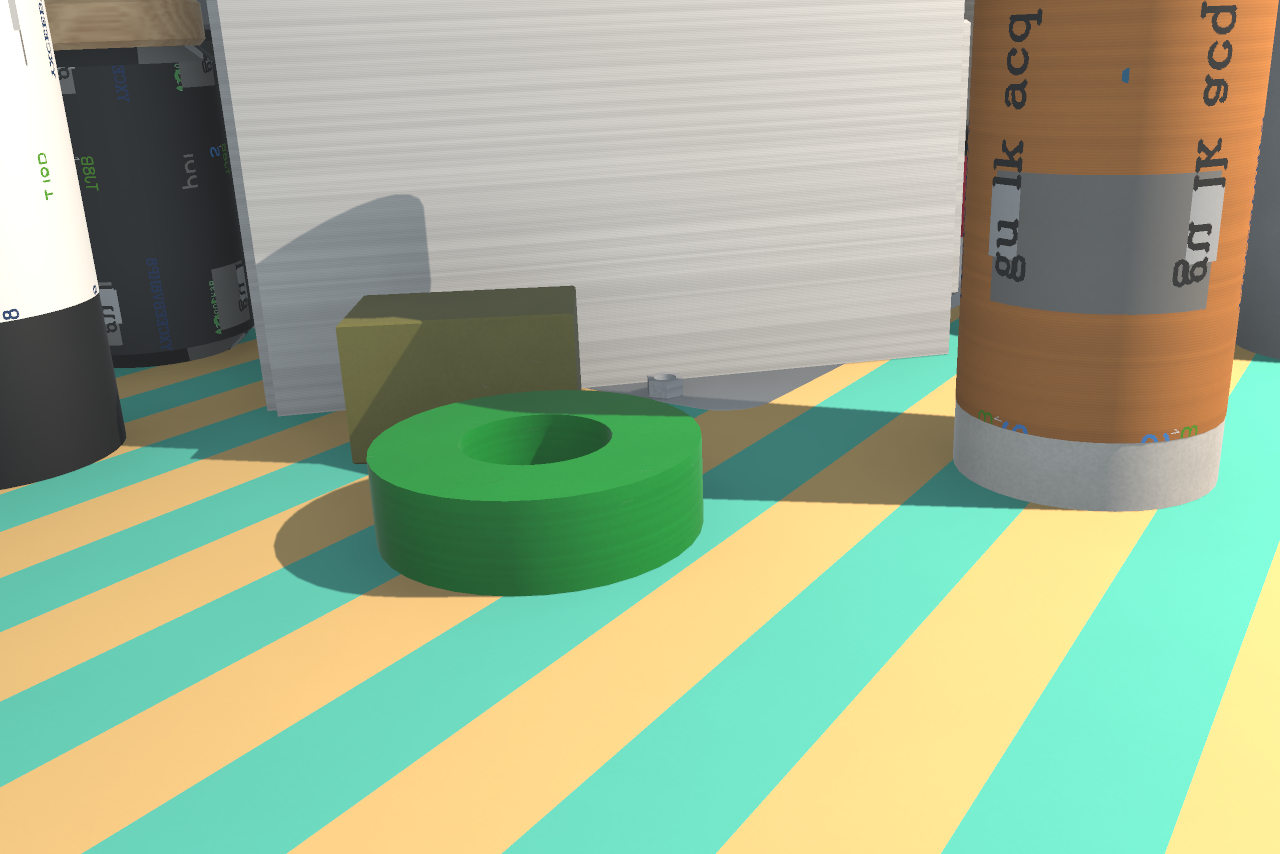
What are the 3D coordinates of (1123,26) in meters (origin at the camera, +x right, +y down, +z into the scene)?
(0.088, -0.073, 0.212)

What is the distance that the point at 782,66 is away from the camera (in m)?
0.324

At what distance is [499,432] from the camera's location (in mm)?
255

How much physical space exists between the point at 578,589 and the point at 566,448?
0.050 m

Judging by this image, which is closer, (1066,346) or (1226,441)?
(1066,346)

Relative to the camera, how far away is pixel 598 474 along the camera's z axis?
0.723 feet

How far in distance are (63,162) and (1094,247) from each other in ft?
0.778

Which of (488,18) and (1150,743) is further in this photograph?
(488,18)

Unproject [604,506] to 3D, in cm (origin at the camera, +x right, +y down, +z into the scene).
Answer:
(-0.7, 1.5, 21.3)

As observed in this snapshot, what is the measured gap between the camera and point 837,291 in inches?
13.69

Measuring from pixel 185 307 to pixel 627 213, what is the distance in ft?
0.509

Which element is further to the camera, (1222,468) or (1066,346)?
(1222,468)

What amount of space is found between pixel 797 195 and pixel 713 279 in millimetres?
34

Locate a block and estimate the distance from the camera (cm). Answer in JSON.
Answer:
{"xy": [452, 352], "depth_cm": 27.9}

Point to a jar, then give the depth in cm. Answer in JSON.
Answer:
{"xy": [153, 177], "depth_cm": 36.5}

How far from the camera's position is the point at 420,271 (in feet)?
1.057

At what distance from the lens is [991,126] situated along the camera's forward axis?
236mm

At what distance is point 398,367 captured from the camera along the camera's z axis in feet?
0.916

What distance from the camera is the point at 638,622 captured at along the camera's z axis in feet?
0.669
